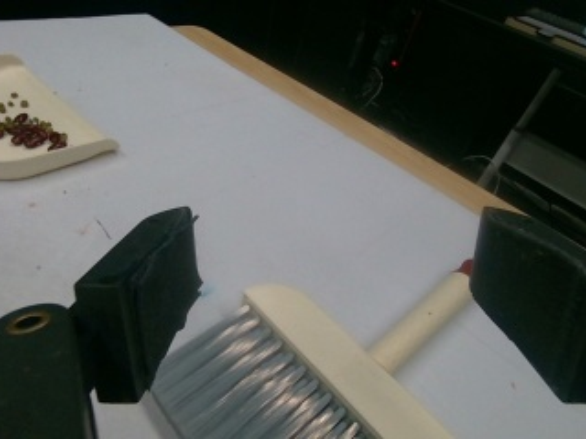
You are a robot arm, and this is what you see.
The z-distance from the camera to the point at (246, 198) is 33.7 cm.
From the brush located at (310, 364) to the point at (156, 406) it is 8.0 cm.
The distance from the camera to the brush located at (310, 364) is 20.9 cm.
Given the point at (233, 300) and the point at (229, 127), the farther one from the lens is the point at (229, 127).
Seen from the camera, the point at (449, 119) lies at a depth of 173.2 cm.
From where the picture was taken, the point at (156, 406) is about 20.0 cm away.
The camera sees the point at (103, 66) at a depth of 45.6 cm.
Measured from the camera, the point at (436, 375) is 24.6 cm away.
